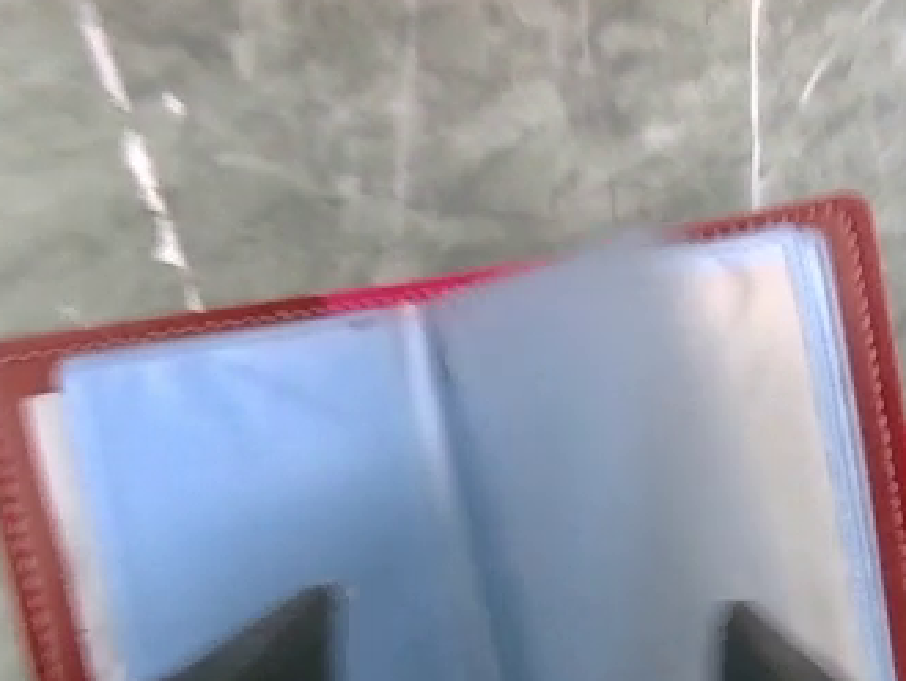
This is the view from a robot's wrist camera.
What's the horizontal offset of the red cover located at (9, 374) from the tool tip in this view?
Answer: It's 8 cm left.
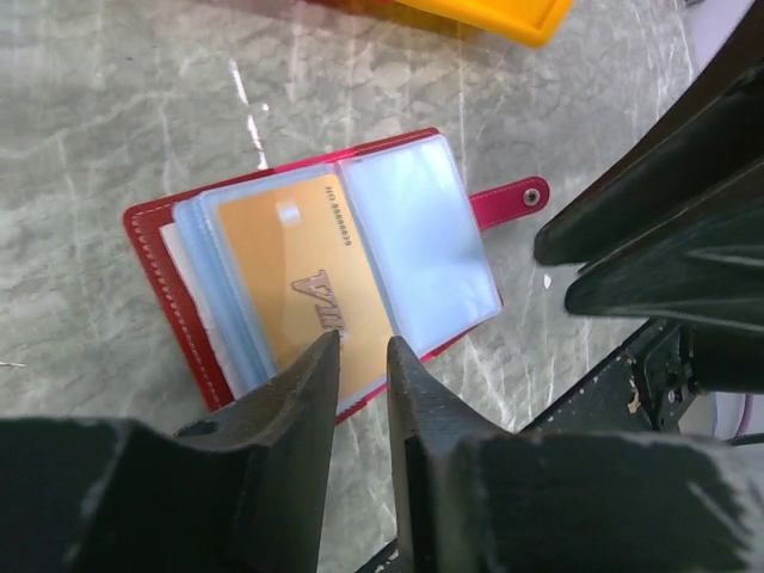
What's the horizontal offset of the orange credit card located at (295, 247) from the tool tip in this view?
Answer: It's 3 cm left.
